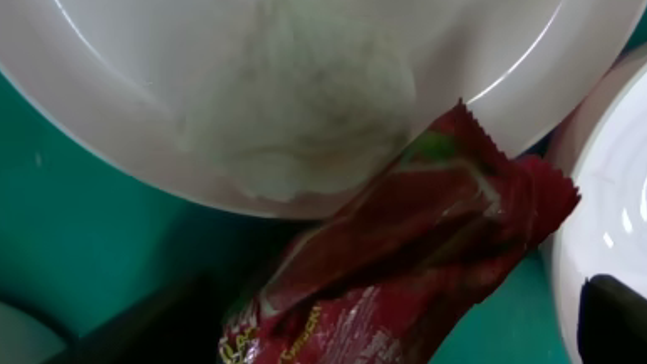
Which way is the red wrapper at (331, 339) from the fingertips, left or right, and how far?

0.017 m left

Please tell me if, in the camera image, the end effector must shift up or down to be aimed at the red wrapper.
Options: up | down

down

Question for the scene: gripper goes 0.01 m ahead in its facing direction — is the red wrapper still beyond it?
Options: Yes | No

Yes

